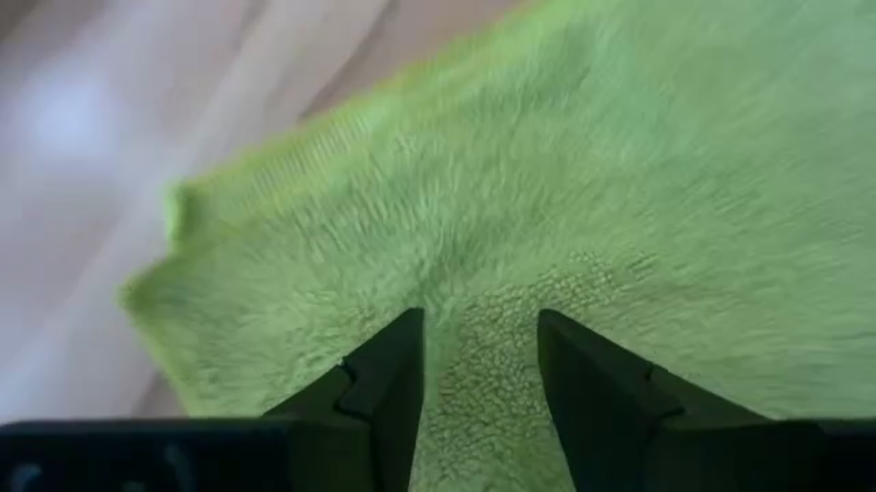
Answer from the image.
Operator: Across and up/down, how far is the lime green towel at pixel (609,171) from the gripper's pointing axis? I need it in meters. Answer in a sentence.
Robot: To line the gripper up with the lime green towel at pixel (609,171) in its own frame, it should move 0.040 m to the right and 0.033 m up.
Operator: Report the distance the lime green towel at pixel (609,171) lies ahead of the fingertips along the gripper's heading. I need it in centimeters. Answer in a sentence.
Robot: Along the gripper's pointing direction, the lime green towel at pixel (609,171) lies ahead of the fingertips by 3.5 cm.
